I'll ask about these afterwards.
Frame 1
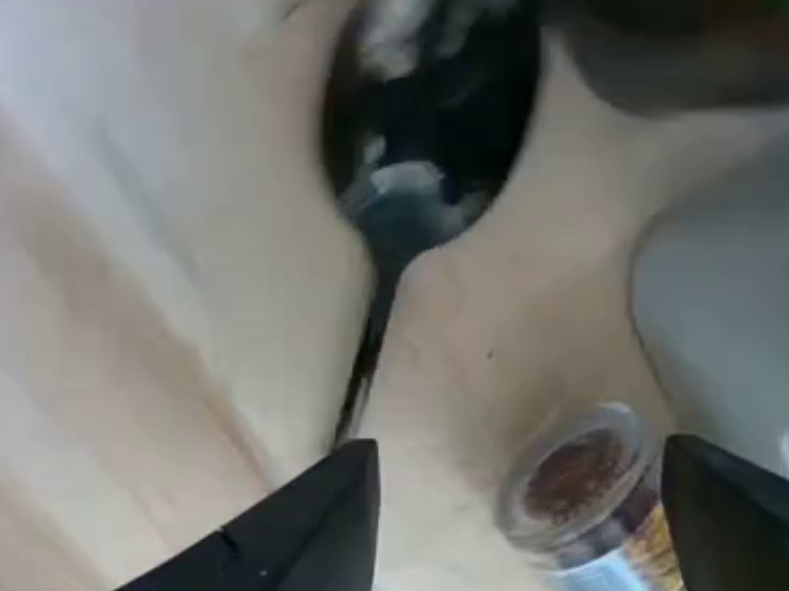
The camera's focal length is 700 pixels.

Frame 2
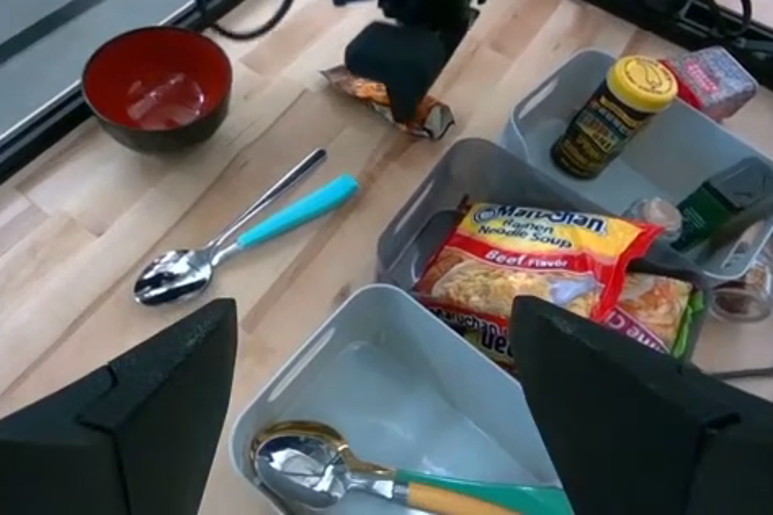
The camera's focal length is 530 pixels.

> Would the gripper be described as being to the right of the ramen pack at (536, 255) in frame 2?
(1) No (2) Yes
1
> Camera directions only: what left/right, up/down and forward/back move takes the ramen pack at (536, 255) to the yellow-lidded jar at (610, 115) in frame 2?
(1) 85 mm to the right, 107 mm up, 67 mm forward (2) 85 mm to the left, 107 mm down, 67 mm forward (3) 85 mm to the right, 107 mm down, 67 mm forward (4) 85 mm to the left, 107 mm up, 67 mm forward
1
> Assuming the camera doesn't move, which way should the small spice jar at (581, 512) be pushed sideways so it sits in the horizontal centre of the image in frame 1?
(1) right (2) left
2
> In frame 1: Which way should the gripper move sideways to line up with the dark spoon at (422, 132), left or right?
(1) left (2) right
1
